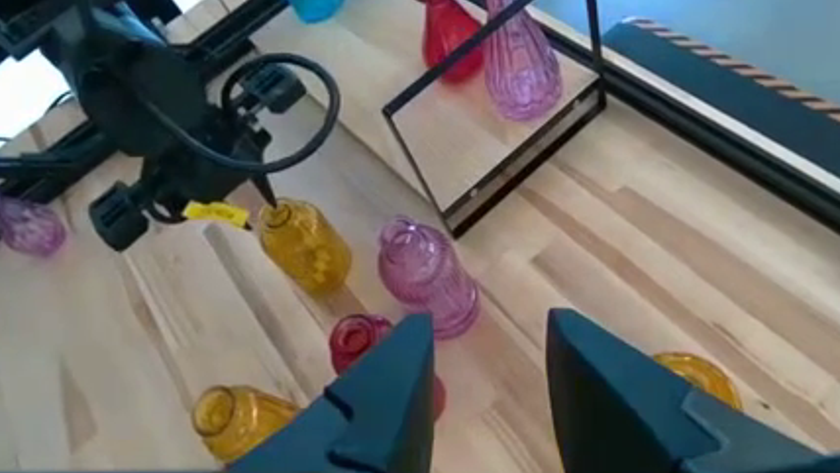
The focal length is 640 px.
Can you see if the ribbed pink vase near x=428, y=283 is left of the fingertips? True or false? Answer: True
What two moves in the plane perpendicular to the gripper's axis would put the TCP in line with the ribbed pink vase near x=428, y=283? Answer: Left by 0.014 meters; down by 0.154 meters
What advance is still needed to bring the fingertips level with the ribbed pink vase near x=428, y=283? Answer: 0.342 meters
